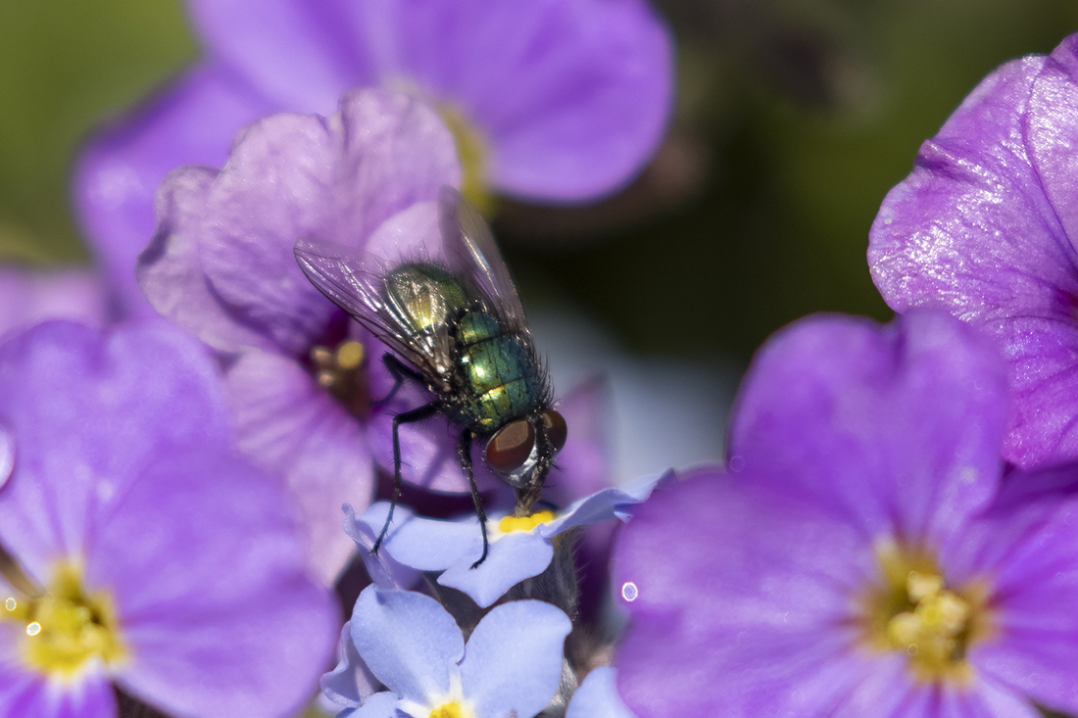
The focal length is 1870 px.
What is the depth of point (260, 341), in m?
0.050
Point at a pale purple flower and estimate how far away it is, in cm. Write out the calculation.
Pixel: (276, 301)
Endpoints: (306, 116), (315, 568)
Size in pixels = sqrt((315 - 306)^2 + (568 - 116)^2) = 452 px
Actual size: about 1.2 cm
Depth = focal length * actual size / size in pixels = 1870 * 1.2 / 452 = 5.0 cm
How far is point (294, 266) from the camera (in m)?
0.050
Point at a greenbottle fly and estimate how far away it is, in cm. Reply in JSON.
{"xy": [454, 349], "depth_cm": 5.3}
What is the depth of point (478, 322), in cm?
5.4
